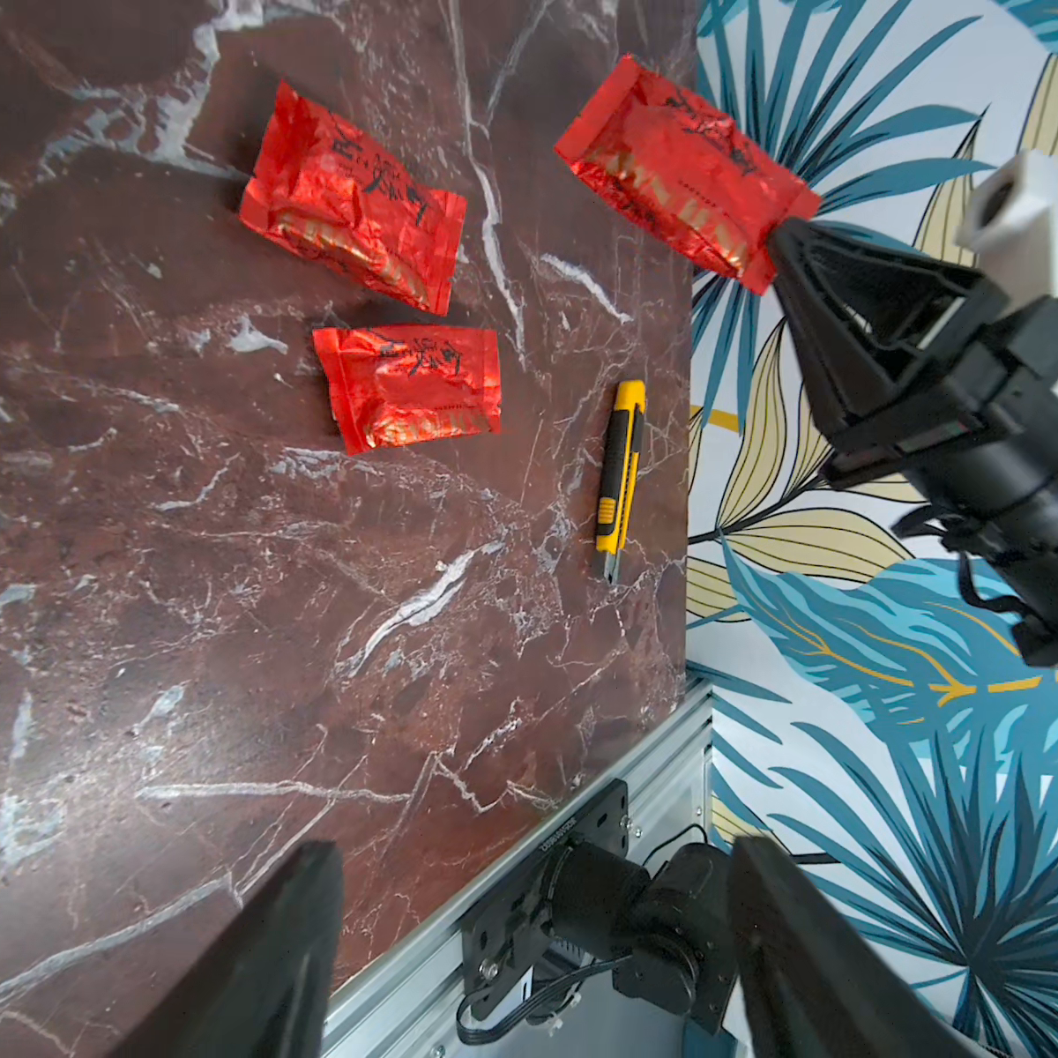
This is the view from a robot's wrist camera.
With respect to the shiny red foil tea sachet at pixel [332, 200], the red tea bag at pixel [650, 145] is positioned to the right in the frame.
In this picture, the shiny red foil tea sachet at pixel [332, 200] is positioned, with respect to the yellow utility knife at pixel [626, 431], to the left.
Distance to the camera of the shiny red foil tea sachet at pixel [332, 200], compared with the yellow utility knife at pixel [626, 431]: closer.
Looking at the image, the red tea bag at pixel [650, 145] is positioned relative to the yellow utility knife at pixel [626, 431] in this vertical direction: up.
toward the red tea bag at pixel [650, 145], the camera-relative depth direction for the yellow utility knife at pixel [626, 431]: closer
